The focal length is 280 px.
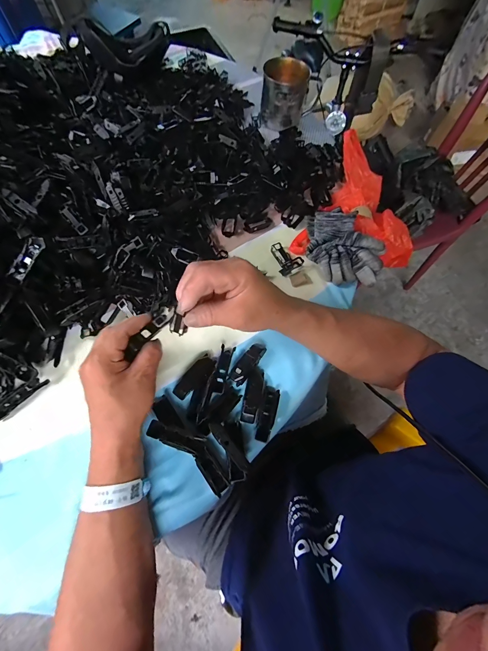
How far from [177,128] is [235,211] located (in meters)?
0.192

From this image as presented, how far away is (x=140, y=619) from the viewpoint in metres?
0.251

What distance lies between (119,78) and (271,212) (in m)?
0.435

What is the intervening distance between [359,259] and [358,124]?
193.6 cm

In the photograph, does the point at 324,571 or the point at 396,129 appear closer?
the point at 324,571

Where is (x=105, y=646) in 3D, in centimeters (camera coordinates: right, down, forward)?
(-11.5, 26.7, 23.0)

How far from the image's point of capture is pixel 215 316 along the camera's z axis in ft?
0.944

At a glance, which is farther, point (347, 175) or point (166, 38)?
point (166, 38)

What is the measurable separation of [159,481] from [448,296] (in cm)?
161.8

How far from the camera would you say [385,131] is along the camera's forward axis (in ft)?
6.201

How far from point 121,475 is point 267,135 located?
25.87 inches

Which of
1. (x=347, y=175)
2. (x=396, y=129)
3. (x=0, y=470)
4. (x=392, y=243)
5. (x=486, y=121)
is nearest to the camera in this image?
(x=0, y=470)

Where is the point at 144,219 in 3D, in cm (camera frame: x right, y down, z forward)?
(-15.1, -16.2, 42.3)

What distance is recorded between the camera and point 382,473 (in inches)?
12.53

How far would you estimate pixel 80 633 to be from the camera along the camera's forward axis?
0.231m

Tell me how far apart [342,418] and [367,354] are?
32.4 centimetres

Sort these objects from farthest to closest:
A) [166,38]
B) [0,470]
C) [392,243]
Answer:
[166,38] > [392,243] > [0,470]

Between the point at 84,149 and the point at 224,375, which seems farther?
the point at 84,149

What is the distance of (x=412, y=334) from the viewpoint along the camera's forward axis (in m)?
0.364

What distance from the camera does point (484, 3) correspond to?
5.475 feet

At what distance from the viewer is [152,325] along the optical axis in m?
0.327

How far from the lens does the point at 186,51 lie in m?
0.723

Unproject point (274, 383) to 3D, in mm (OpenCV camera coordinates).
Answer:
(42, 79, 377)
